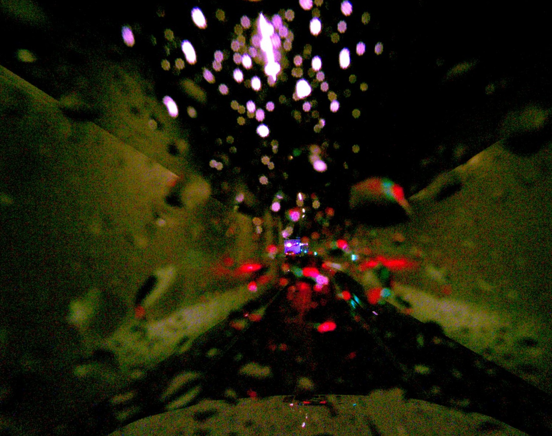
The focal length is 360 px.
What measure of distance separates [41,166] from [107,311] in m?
1.64

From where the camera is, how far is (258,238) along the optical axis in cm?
1592

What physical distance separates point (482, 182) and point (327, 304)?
7.42 metres

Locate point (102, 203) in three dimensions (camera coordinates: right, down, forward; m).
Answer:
(-1.93, -0.14, 4.22)

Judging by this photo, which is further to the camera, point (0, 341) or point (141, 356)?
point (141, 356)

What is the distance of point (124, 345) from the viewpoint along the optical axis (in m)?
4.38

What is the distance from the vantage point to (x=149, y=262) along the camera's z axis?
206 inches

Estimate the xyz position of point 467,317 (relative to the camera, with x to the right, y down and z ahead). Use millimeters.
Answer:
(3149, 1608, 5487)

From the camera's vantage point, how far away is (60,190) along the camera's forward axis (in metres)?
3.59

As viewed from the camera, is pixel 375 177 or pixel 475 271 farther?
pixel 375 177

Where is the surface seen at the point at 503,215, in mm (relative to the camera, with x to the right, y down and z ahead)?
(2957, -41, 4440)

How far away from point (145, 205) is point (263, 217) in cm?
1236

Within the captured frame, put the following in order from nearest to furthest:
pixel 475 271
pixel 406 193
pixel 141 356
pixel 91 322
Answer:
pixel 91 322
pixel 141 356
pixel 475 271
pixel 406 193

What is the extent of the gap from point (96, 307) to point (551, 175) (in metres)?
4.98

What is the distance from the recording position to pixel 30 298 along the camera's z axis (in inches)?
121

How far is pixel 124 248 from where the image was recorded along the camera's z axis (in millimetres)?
4601

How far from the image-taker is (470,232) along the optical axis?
5.39 metres

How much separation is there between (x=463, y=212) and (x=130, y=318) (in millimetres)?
5201

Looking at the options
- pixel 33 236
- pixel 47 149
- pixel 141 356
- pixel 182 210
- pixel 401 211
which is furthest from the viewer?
pixel 401 211

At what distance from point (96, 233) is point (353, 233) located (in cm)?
1842

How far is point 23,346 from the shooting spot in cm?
293

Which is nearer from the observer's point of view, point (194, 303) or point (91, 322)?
point (91, 322)

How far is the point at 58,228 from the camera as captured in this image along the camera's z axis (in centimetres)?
347
